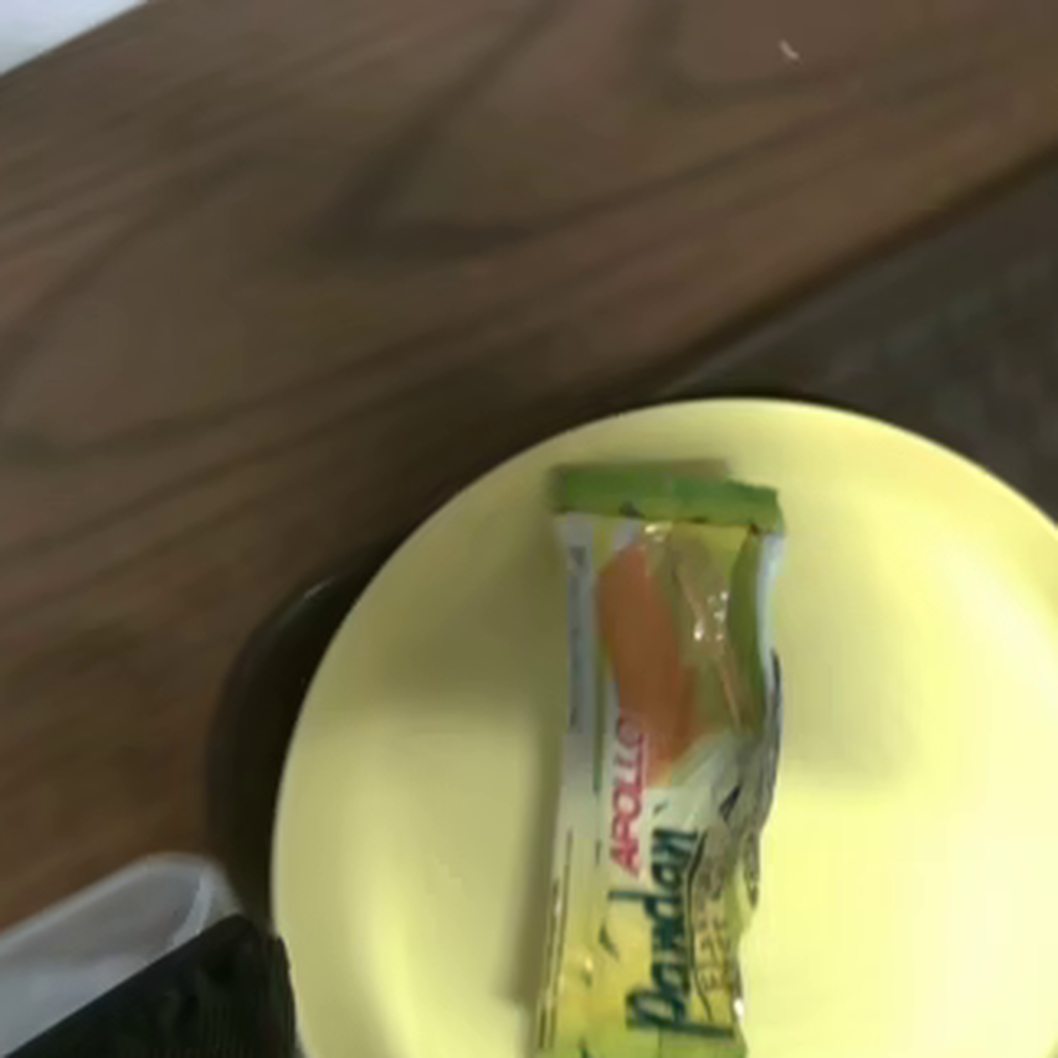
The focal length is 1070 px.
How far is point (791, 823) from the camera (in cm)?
22.9
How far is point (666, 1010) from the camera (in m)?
0.212
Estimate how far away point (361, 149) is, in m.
0.285
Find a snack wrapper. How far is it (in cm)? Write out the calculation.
Position in the image: (666, 529)
Edges: (562, 795), (768, 803)
Span in pixels = sqrt((768 - 562)^2 + (803 - 795)^2) = 206 px
True span ≈ 4.4 cm
Distance from the camera = focal length * true span / span in pixels = 1070 * 4.4 / 206 = 22.9 cm
